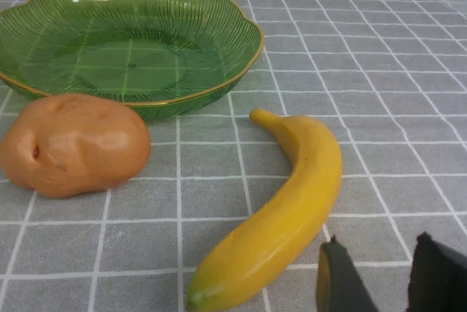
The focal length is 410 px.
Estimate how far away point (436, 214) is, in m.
0.293
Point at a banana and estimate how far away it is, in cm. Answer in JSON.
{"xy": [282, 215], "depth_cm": 22.8}
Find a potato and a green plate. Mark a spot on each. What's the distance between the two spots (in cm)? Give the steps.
Potato: pixel (74, 144), depth ~ 24.6 cm
Green plate: pixel (122, 51), depth ~ 43.8 cm
Gap in the image plane ~ 11.3 cm
Depth gap = 43.8 - 24.6 = 19.2 cm
Straight-line distance = sqrt(gap in the image plane**2 + depth gap**2) = sqrt(11.3**2 + 19.2**2) = 22.3 cm
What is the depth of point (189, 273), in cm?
24.5
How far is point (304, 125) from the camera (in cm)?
30.5
